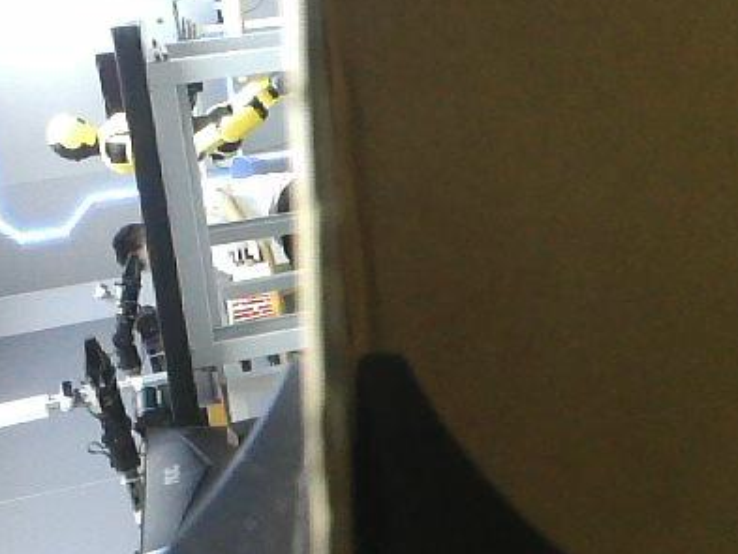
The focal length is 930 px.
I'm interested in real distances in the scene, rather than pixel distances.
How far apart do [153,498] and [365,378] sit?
1.397m

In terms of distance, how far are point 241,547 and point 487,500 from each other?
22 mm

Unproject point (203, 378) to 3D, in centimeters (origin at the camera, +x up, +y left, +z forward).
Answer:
(-17.7, 29.0, 165.0)

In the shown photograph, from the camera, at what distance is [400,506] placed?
0.275 ft

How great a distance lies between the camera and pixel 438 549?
0.077 meters

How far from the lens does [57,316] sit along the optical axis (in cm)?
467.4

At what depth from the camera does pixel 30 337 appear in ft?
15.422

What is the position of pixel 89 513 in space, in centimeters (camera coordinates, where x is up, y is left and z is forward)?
(-90.1, 107.4, 366.0)

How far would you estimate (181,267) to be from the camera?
1.521 metres

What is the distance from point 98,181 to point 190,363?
10.328 ft

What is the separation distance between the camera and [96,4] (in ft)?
13.579

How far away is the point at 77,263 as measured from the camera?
467.3cm

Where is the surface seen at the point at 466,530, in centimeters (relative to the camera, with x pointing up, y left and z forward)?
(-2.1, -0.8, 8.0)

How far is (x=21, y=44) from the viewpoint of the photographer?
4.176 meters

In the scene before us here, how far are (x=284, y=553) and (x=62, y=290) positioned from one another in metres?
4.930

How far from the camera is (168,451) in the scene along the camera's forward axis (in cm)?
154.4

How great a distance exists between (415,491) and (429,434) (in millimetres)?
11

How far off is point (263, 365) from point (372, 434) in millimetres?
1755
